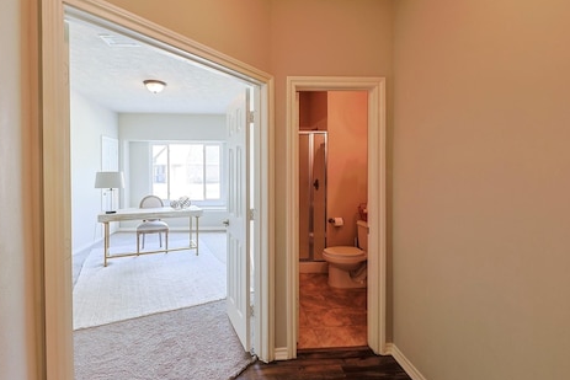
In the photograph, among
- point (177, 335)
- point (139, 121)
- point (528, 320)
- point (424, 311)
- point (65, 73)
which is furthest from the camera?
point (139, 121)

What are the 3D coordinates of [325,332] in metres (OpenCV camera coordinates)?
(0.31, 1.17, 2.57)

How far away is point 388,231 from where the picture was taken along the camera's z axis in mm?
2236

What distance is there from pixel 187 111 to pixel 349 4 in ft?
14.7

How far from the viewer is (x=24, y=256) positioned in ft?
3.03

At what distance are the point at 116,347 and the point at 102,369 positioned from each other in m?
0.26

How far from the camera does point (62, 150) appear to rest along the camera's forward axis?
102cm

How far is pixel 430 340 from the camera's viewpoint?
1888 mm

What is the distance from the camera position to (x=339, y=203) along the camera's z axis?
4010mm

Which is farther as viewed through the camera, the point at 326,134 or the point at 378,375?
the point at 326,134

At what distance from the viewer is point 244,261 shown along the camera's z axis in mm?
2217

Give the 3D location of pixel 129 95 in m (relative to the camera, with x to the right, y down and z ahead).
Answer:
(-2.52, -1.53, 4.52)

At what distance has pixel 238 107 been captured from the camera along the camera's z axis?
2.33m

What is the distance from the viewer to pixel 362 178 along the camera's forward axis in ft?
13.2

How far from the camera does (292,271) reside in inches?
83.9

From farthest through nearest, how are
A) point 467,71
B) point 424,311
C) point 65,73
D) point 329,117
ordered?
point 329,117, point 424,311, point 467,71, point 65,73

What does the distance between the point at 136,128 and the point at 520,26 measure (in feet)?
20.3

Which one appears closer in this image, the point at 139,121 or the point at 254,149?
the point at 254,149

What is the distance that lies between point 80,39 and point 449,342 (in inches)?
142

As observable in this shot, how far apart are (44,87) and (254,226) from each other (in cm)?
146

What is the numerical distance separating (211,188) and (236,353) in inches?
189

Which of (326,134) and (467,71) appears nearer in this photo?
(467,71)

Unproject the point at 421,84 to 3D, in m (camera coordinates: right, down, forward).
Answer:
(0.81, -0.65, 1.87)
